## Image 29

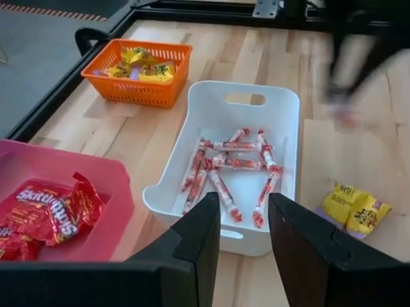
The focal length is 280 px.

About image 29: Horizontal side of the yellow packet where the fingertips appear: left
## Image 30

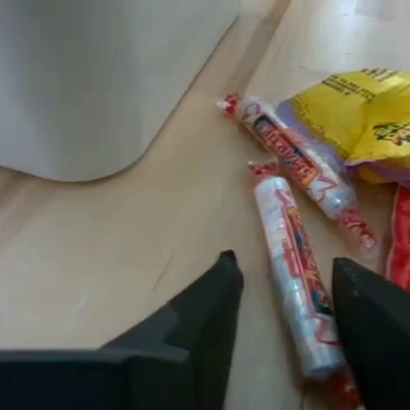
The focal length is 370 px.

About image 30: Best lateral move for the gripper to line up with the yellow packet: right.
